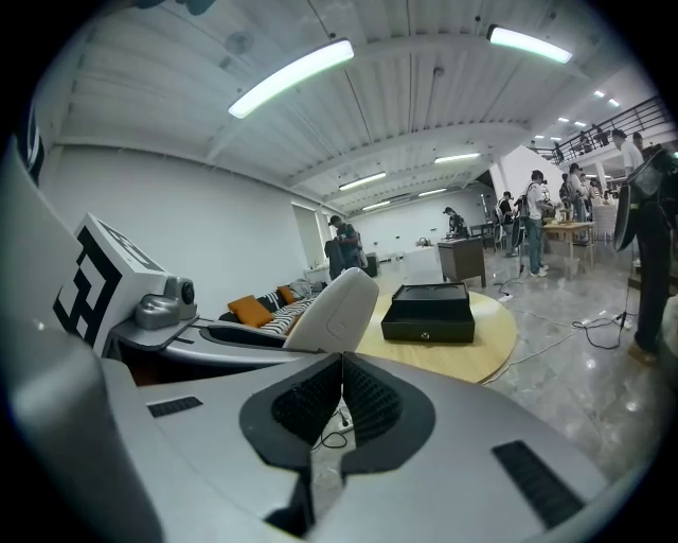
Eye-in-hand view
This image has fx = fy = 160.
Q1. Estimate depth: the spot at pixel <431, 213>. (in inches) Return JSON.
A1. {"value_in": 187.9}

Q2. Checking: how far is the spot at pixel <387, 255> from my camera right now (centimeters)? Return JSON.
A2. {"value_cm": 525.1}

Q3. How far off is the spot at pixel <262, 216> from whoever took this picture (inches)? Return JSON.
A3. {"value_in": 105.4}

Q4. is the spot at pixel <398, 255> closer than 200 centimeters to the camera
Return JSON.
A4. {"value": false}

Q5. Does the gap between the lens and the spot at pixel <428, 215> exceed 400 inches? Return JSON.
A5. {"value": false}

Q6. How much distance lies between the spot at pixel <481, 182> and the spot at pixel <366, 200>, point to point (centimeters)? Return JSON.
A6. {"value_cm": 428.9}

